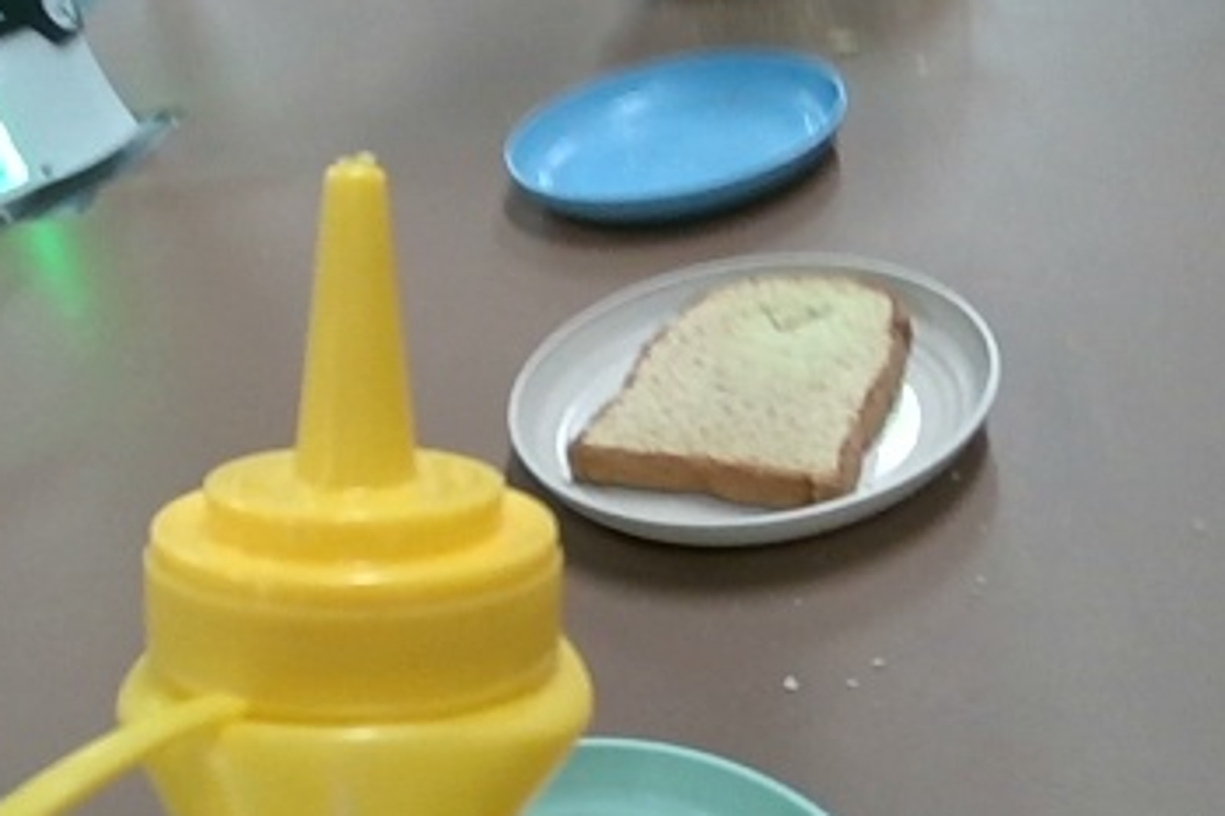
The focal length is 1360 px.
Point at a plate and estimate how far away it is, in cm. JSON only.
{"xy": [582, 362], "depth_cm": 61.4}
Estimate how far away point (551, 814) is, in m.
0.413
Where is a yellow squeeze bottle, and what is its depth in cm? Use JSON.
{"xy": [358, 579], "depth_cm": 10.5}
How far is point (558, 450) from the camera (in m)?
0.569
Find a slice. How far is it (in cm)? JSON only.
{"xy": [754, 404], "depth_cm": 54.8}
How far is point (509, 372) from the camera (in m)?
0.653
